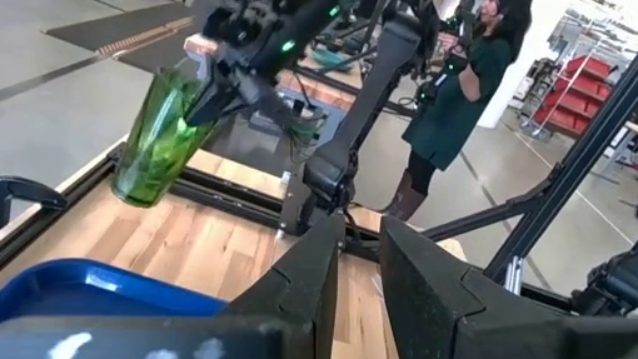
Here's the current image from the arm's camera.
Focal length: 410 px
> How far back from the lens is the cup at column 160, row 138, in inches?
Its depth is about 17.8 in.
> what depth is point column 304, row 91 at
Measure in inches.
I'd estimate 68.9 in.
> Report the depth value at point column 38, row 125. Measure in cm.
About 225.4 cm from the camera.
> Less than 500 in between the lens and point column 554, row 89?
yep
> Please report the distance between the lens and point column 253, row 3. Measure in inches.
Looks like 14.4 in.
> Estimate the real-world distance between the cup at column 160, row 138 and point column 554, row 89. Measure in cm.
581.8 cm
